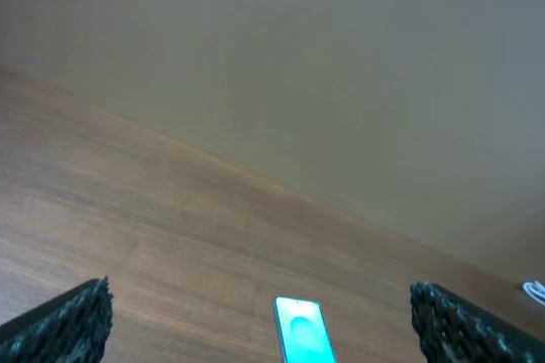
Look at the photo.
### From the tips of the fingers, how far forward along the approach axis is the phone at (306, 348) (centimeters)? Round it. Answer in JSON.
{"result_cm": 19}

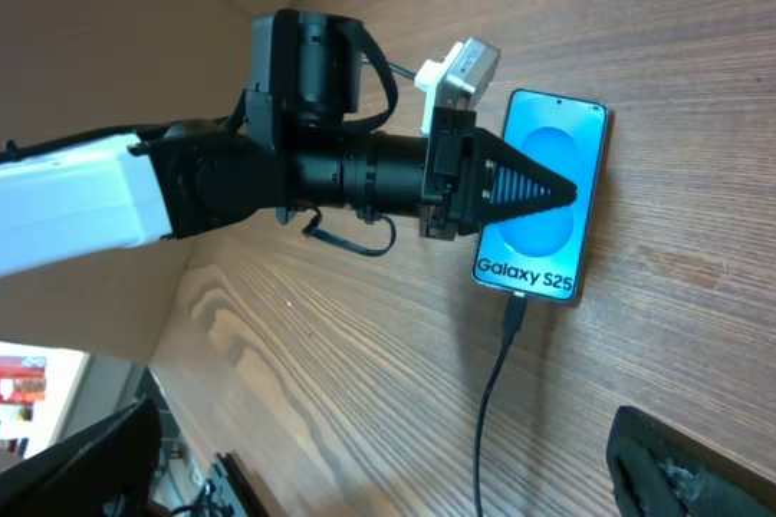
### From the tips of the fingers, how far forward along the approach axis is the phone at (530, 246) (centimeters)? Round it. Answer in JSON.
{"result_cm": 22}

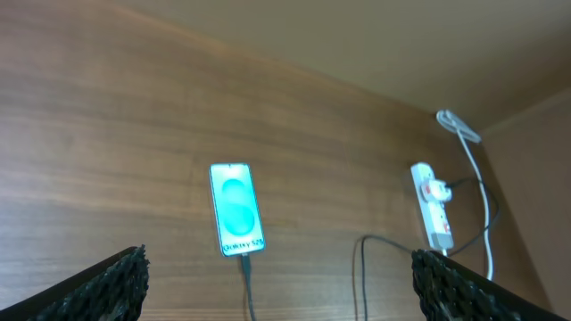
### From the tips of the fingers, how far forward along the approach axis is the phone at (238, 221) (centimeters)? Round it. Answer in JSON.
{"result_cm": 29}

